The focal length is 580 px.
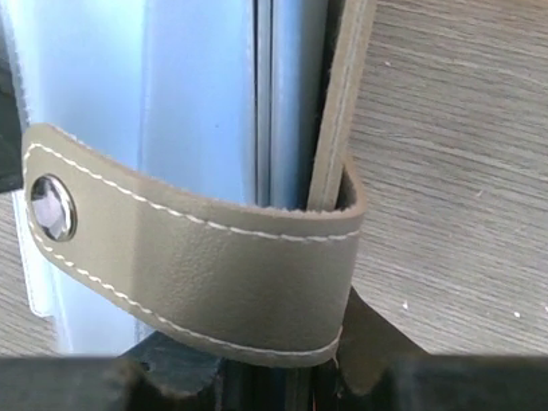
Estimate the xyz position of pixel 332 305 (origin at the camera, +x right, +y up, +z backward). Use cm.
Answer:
(0.7, -1.3, -7.3)

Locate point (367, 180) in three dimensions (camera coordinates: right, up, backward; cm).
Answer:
(4.0, 1.1, -24.7)

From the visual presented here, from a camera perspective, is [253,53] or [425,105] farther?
[425,105]

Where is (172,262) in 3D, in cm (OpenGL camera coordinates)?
(-1.2, -0.7, -6.9)

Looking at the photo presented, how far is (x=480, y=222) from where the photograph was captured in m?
0.234

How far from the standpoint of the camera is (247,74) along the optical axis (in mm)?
77

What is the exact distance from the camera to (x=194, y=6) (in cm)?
7.6

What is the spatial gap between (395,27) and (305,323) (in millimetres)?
197

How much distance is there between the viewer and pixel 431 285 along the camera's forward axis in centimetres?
24.1

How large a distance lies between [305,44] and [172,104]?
2.1 centimetres

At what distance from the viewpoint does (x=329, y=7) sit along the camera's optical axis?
74 mm

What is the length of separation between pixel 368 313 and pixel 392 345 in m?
0.014

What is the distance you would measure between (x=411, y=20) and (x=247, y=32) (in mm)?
182

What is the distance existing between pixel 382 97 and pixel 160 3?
0.178m

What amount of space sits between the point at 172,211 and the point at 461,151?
0.191 m

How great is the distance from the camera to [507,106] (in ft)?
0.751

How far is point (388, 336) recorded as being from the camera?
0.089 m

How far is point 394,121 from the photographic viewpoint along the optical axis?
24.3 cm

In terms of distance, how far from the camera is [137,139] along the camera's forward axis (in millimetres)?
83

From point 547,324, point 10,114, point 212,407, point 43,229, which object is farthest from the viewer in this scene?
point 547,324

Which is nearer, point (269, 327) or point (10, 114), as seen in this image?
point (269, 327)

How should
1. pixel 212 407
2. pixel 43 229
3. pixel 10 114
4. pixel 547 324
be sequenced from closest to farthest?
1. pixel 212 407
2. pixel 43 229
3. pixel 10 114
4. pixel 547 324

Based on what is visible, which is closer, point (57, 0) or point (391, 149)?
point (57, 0)
